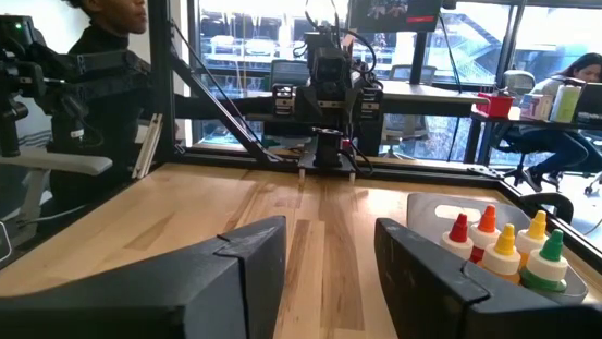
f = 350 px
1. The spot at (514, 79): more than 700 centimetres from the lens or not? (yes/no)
no
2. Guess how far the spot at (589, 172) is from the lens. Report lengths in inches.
About 103.6 inches from the camera.
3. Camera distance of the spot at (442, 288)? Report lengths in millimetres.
Its depth is about 65 millimetres.
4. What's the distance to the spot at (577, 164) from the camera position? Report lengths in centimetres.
250.8 centimetres or so.
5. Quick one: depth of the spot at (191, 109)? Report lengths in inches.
Estimated at 30.7 inches.
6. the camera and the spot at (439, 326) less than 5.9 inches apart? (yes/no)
yes
